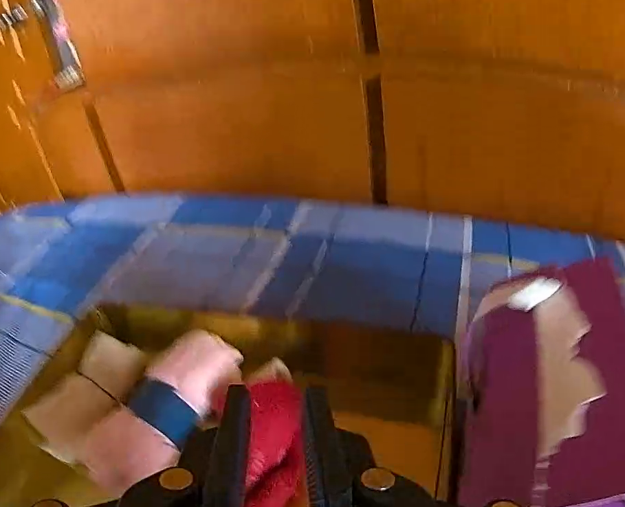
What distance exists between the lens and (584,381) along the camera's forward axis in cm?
10.8

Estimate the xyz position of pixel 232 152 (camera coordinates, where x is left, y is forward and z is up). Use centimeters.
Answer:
(9.5, 49.9, 12.4)

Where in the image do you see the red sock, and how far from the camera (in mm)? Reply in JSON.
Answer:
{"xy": [270, 444], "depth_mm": 219}

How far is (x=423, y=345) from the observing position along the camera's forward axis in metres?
0.246

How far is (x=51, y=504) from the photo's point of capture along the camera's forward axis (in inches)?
2.29

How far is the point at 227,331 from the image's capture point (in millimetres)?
288

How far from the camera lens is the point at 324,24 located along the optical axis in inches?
14.57

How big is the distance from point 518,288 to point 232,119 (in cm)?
40.6

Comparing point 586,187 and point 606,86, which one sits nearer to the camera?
point 606,86

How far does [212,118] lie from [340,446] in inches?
17.97

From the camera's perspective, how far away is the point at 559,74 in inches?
12.57

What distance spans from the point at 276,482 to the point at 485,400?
0.131 m

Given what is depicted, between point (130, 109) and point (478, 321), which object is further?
point (130, 109)

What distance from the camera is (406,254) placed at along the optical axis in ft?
1.269

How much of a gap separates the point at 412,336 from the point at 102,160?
53.9 centimetres

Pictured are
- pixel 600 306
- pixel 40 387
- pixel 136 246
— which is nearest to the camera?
pixel 600 306

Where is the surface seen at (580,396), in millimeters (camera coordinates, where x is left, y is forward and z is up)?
(-83, 105, -41)

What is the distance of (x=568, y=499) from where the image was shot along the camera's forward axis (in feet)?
0.276
